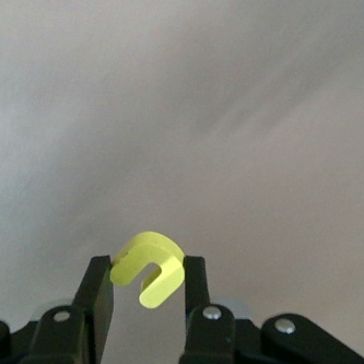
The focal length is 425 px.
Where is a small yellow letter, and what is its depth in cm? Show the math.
Location: (148, 260)
Endpoints: (126, 246), (174, 291)
Size in pixels = √((174 - 126)² + (291 - 246)²) = 66 px
Real size ≈ 2.4 cm
Distance = focal length × real size / size in pixels = 425 × 2.4 / 66 = 15.5 cm
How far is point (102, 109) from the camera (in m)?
0.241
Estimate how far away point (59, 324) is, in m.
0.112
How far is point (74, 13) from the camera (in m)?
0.222
